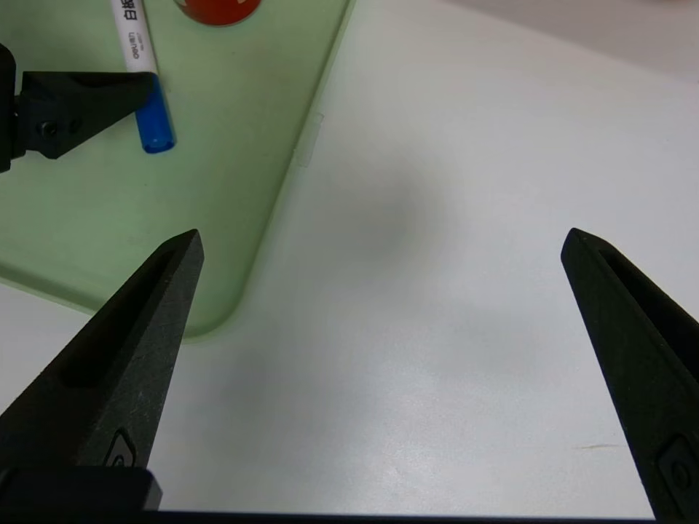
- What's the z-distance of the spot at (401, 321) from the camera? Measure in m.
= 0.249
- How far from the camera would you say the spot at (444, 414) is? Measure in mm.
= 246
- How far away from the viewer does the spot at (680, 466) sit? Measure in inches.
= 2.9
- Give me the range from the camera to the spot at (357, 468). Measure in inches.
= 9.5
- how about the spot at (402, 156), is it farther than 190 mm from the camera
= Yes
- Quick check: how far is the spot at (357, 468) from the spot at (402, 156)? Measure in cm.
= 16.6
